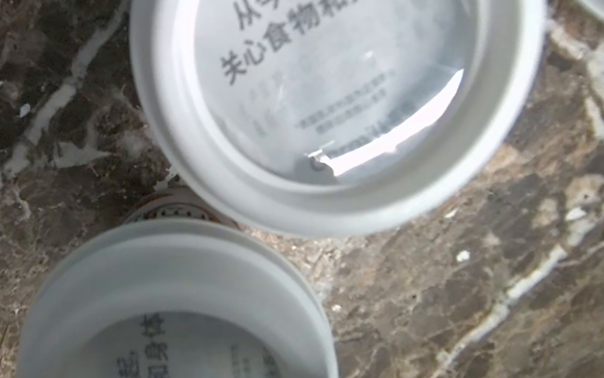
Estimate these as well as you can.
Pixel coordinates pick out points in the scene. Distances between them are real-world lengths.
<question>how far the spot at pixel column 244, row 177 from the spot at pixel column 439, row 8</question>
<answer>4.4 cm.</answer>
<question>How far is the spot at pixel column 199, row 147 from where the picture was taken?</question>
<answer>7.6 cm.</answer>
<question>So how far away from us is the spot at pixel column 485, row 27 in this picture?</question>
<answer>8.6 cm.</answer>
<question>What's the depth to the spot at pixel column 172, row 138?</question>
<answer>7.6 cm.</answer>
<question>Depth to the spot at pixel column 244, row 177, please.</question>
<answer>8.1 cm.</answer>
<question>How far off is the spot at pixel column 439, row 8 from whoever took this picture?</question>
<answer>8.8 cm.</answer>
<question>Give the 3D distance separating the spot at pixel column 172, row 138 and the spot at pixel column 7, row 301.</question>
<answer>12.5 cm.</answer>
